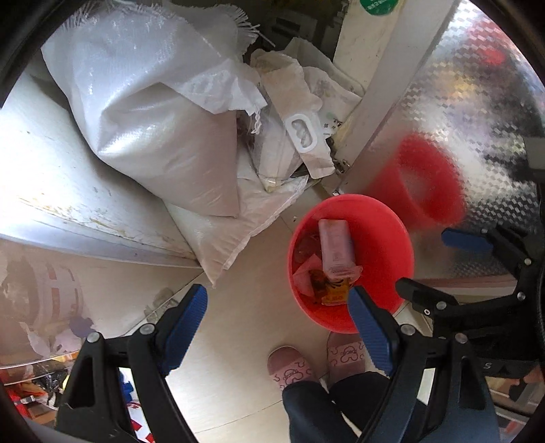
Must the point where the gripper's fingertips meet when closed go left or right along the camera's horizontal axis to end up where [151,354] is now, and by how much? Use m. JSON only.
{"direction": "left", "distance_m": 0.044}

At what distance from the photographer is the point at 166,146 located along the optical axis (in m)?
0.17

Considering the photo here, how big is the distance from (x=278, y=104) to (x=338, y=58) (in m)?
0.11

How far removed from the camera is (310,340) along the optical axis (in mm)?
487

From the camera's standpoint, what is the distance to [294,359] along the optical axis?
461 mm

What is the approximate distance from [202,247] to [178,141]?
9.31 inches

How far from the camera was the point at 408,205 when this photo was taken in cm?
29.5

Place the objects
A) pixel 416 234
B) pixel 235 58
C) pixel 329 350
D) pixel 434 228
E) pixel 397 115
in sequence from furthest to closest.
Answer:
pixel 329 350, pixel 416 234, pixel 434 228, pixel 397 115, pixel 235 58

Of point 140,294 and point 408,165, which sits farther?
point 140,294

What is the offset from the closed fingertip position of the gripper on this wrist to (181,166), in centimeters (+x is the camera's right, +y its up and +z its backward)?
(-10.4, 10.4, -7.6)

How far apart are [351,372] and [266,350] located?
0.24 m

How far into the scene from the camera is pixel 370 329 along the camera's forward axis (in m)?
0.08

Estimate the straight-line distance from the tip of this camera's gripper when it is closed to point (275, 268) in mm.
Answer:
401

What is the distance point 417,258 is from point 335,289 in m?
0.20

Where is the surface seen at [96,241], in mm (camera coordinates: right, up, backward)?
(-152, -10, -128)

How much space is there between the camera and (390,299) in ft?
1.10

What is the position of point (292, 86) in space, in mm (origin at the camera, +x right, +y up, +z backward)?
(22, 187, -228)

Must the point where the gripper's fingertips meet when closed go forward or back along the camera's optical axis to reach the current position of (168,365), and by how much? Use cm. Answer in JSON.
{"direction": "back", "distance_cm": 7.2}

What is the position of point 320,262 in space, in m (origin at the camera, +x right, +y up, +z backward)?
(0.100, -0.074, -0.448)

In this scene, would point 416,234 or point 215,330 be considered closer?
point 416,234

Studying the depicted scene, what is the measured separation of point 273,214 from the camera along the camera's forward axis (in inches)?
15.95

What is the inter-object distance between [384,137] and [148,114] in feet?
0.95

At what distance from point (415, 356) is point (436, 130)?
237mm

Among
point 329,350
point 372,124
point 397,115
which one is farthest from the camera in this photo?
point 329,350

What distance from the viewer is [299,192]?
421mm

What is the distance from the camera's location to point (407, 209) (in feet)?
0.99

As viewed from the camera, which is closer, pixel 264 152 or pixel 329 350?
pixel 264 152
